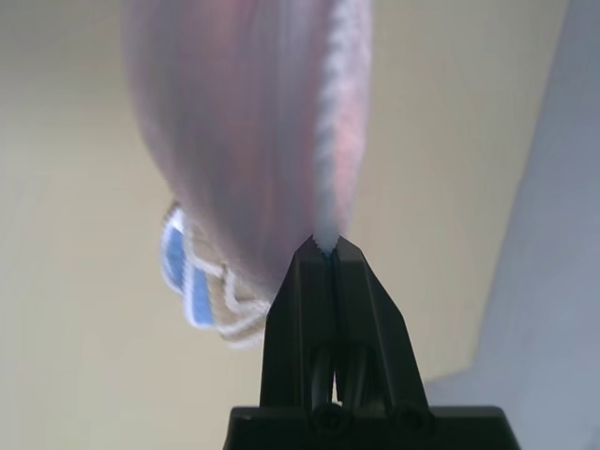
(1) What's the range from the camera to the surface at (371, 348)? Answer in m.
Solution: 0.080 m
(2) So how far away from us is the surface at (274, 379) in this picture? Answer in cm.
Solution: 7.4 cm
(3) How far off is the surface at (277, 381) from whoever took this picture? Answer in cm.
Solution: 7.4 cm
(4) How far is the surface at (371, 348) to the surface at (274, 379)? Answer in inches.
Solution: 0.9 in
